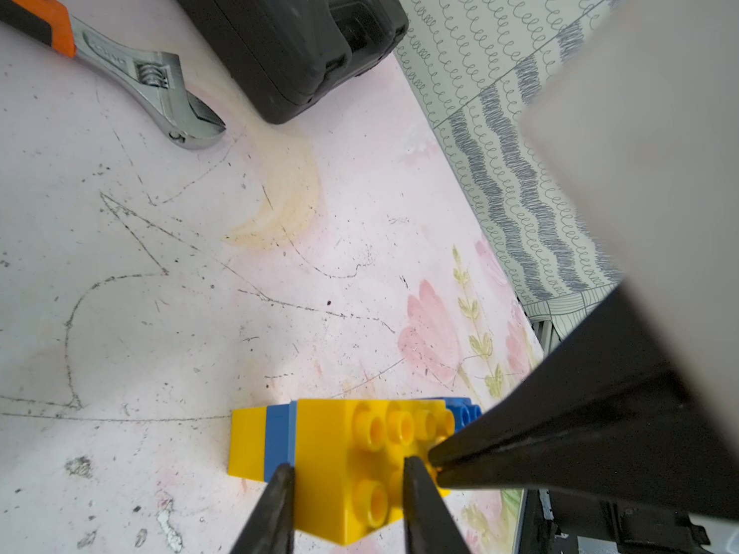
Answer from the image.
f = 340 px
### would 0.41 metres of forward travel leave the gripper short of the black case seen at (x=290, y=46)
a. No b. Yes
a. No

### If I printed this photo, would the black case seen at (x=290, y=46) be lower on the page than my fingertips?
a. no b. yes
a. no

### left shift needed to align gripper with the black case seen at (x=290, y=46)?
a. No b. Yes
b. Yes

